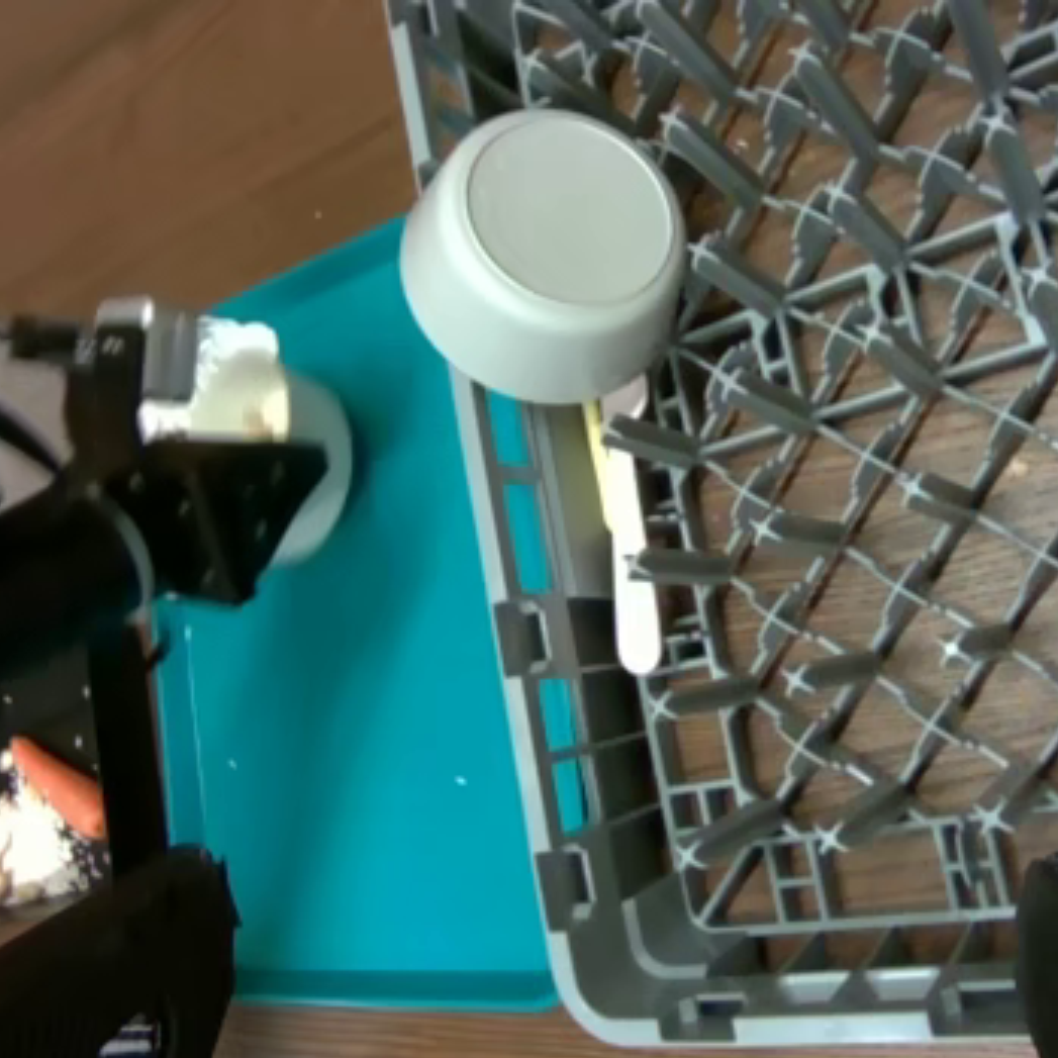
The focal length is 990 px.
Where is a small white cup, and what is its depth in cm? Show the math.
Position in the image: (547, 222)
Opposite edges: (471, 378), (629, 141)
Span in the image = √((629 - 471)² + (378 - 141)²) = 285 px
Actual span ≈ 11.3 cm
Depth = focal length × actual span / span in the image = 990 × 11.3 / 285 = 39.3 cm
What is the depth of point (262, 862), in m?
0.58
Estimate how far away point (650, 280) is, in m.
0.38
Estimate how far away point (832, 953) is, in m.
0.40
